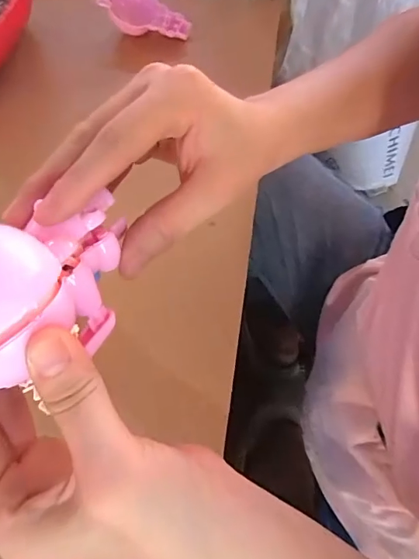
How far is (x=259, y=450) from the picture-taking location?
25.61 inches

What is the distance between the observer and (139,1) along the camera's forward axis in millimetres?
478

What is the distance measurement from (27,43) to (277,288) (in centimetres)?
43.5

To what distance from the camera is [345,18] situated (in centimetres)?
66.9

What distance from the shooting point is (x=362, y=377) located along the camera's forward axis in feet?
1.23

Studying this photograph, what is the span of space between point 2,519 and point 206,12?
20.66 inches

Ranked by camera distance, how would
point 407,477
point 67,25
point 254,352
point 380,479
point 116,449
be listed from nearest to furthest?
point 116,449 < point 407,477 < point 380,479 < point 67,25 < point 254,352

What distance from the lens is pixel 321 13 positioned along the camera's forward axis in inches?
25.80

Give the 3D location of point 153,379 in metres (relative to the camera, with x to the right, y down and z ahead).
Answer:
(-0.043, 0.074, 0.342)

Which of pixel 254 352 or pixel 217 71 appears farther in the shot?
pixel 254 352

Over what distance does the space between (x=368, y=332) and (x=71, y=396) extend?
0.26 m

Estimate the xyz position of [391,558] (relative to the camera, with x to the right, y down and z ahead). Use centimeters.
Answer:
(14.0, 21.6, 38.5)

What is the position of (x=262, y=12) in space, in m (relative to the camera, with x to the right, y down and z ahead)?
(0.063, -0.319, 0.513)

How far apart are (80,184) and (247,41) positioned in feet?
1.40

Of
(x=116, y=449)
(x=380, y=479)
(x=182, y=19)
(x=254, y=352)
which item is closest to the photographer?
(x=116, y=449)

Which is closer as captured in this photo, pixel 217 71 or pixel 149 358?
pixel 149 358

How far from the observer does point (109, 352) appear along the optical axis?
1.116ft

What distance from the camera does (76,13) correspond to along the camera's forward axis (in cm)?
53.7

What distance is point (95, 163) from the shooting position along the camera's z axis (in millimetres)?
168

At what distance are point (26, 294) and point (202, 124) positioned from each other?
102 millimetres

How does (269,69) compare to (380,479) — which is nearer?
(380,479)

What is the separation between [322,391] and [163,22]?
0.42 metres

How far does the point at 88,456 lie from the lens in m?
0.14
